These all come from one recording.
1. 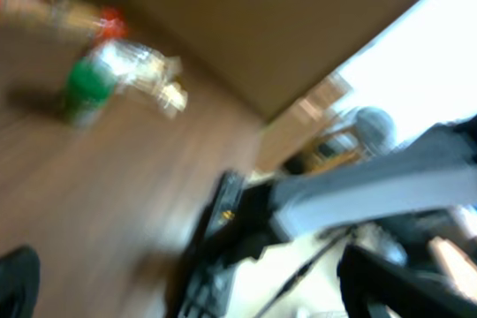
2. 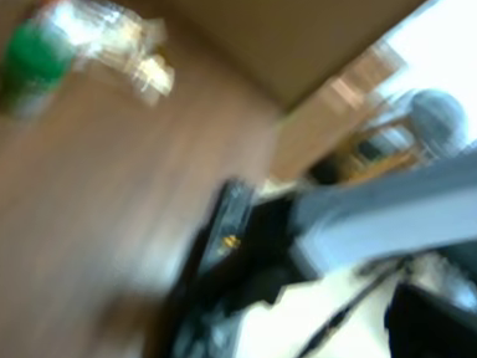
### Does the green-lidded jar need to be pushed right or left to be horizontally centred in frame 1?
Right

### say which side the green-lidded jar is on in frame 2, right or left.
Left

